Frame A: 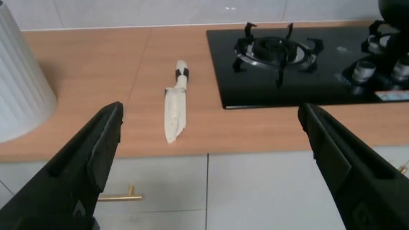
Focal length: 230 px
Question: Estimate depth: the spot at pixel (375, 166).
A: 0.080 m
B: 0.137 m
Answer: A

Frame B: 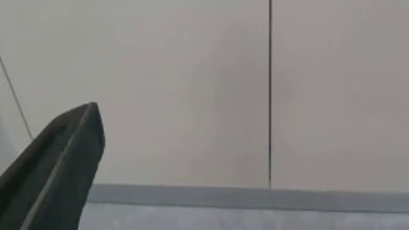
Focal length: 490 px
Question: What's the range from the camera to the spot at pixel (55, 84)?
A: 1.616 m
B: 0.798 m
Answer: B

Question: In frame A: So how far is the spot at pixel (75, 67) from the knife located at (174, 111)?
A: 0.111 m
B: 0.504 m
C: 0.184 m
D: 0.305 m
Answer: D

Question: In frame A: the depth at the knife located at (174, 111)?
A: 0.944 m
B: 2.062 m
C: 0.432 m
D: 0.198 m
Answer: C

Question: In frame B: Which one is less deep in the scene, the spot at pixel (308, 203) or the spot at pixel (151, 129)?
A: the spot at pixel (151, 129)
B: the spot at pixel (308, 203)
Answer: A

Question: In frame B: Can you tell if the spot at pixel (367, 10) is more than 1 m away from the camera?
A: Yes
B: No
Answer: B

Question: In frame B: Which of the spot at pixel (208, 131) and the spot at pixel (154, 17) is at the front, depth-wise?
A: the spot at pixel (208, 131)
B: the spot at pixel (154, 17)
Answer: B

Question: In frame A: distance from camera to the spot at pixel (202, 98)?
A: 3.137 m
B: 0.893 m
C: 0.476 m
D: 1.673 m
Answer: C

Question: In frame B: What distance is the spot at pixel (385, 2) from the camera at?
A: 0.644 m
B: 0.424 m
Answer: A

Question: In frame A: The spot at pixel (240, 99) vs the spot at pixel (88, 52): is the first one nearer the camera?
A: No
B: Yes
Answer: B

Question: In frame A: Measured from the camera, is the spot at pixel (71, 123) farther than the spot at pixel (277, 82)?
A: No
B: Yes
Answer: A

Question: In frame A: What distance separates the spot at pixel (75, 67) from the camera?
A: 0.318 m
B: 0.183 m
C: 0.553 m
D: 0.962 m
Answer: C

